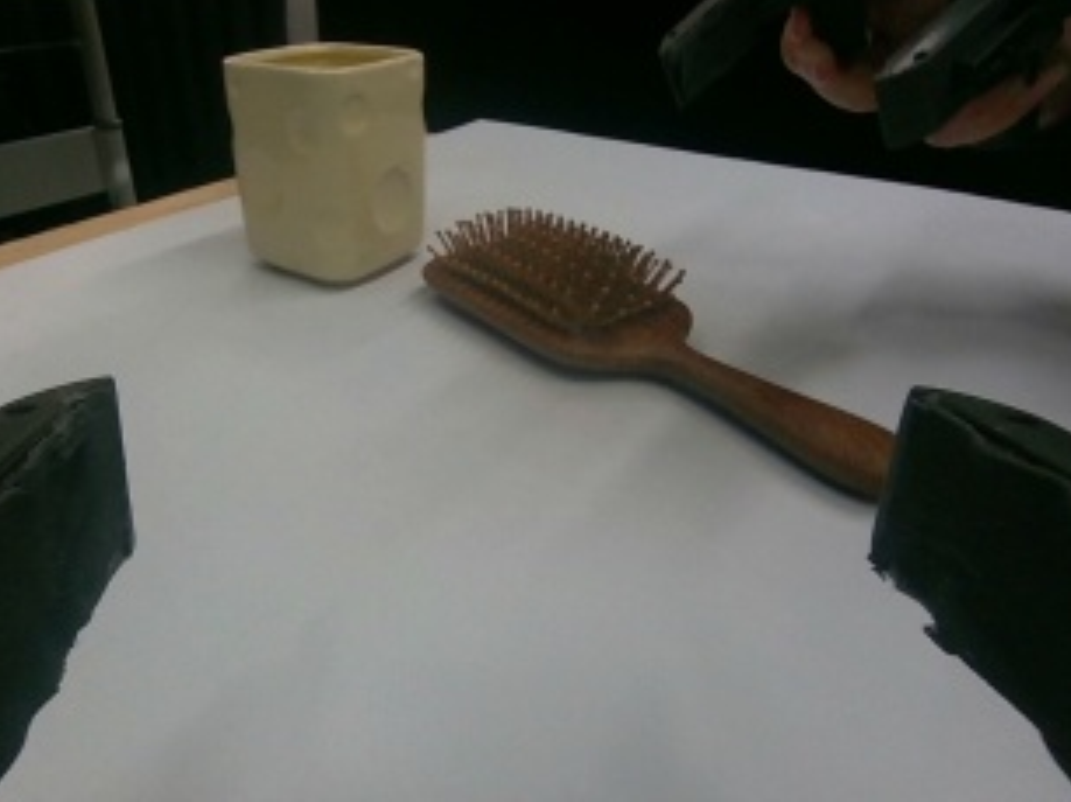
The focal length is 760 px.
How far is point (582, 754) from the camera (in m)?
0.18
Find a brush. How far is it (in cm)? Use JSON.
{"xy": [565, 285], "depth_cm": 34.5}
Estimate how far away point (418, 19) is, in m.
1.56
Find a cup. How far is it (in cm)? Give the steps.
Location: (327, 159)
Endpoints: (236, 169), (425, 159)
Size in pixels = √((425 - 236)² + (169 - 159)²) = 189 px
True size ≈ 9.9 cm
Depth = focal length · true size / size in pixels = 760 · 9.9 / 189 = 39.8 cm
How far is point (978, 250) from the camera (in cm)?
45.4
